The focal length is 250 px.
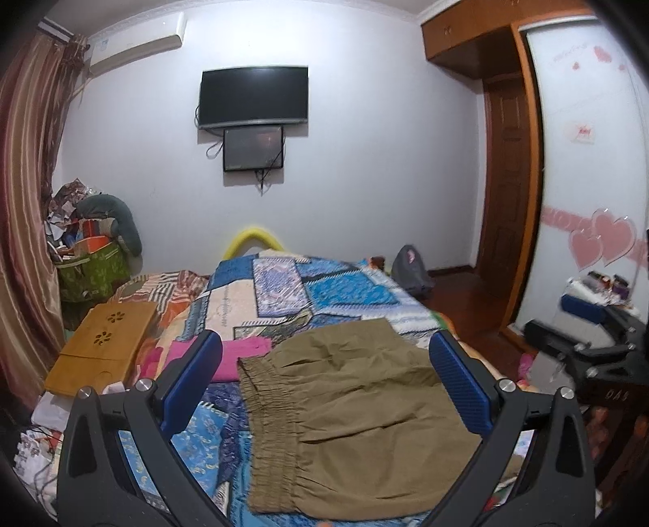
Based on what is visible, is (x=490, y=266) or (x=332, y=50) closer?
(x=332, y=50)

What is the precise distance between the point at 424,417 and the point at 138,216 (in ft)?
6.40

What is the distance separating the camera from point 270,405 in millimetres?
331

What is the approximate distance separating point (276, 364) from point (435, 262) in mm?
2145

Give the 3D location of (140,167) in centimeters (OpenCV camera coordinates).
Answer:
(-130.9, -66.8, 131.1)

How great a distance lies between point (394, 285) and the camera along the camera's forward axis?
2.741ft

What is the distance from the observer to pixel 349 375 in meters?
0.40

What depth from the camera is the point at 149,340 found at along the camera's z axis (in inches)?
25.91

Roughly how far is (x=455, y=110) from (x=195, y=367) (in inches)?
100.53

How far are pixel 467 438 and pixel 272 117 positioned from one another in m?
1.75

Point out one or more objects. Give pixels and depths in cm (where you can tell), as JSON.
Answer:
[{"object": "television", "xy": [254, 97], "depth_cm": 132.8}, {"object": "pink garment", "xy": [230, 363], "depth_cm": 49.2}, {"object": "pants", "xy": [348, 410], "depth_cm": 30.9}, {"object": "elastic waistband", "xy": [270, 421], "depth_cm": 30.2}, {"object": "wooden lap tray", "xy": [105, 345]}, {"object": "patchwork bedspread", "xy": [325, 291], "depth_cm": 81.1}]

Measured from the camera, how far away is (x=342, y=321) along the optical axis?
61.1cm

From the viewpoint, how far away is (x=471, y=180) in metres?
2.05

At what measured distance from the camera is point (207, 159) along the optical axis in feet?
4.77

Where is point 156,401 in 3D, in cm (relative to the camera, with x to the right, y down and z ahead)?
(-5.8, 4.8, 6.1)

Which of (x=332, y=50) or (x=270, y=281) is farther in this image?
(x=332, y=50)

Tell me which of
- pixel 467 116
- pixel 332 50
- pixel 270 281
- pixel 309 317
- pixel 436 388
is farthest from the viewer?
pixel 467 116

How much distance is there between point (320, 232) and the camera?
6.035ft
